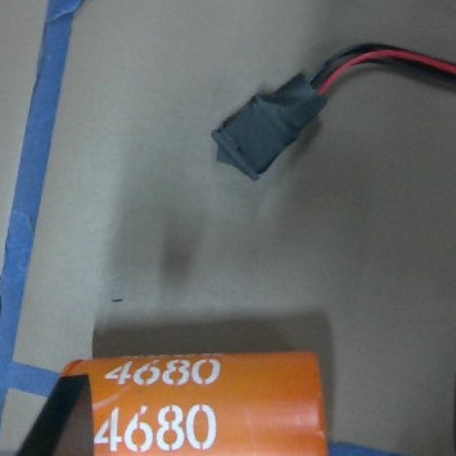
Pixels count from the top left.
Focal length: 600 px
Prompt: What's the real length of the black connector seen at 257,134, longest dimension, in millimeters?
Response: 37

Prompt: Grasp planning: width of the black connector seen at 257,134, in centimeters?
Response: 1.9

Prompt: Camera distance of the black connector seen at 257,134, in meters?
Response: 0.191

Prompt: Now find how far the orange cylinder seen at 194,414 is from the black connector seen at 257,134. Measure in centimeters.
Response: 8.6

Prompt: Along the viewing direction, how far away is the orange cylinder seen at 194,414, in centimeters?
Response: 17.1

